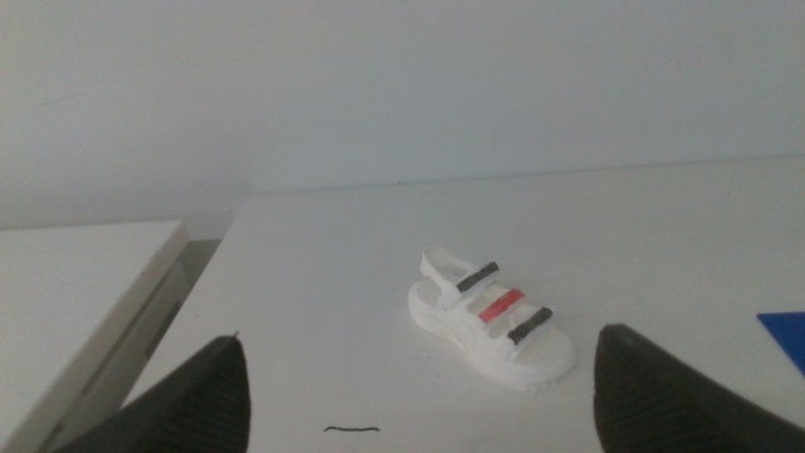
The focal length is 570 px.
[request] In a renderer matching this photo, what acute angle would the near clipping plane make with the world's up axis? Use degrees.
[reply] Around 28°.
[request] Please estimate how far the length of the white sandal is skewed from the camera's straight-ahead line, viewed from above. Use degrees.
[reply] Around 40°.
